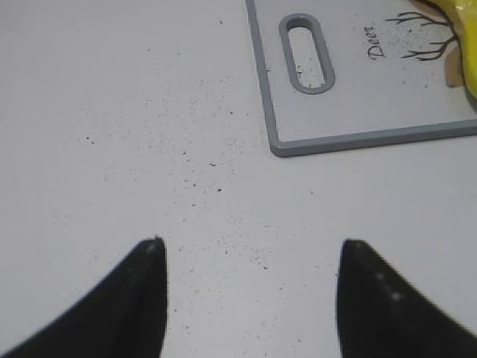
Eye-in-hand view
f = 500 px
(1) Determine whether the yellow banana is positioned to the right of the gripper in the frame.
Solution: Yes
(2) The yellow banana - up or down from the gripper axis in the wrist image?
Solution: Up
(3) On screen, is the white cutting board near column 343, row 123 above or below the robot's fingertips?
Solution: Above
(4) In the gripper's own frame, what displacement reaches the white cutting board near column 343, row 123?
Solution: Right: 7.9 centimeters / down: 6.0 centimeters / forward: 29.9 centimeters
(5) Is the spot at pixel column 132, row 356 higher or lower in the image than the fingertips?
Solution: Lower
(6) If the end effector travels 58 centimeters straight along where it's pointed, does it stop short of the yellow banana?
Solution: No
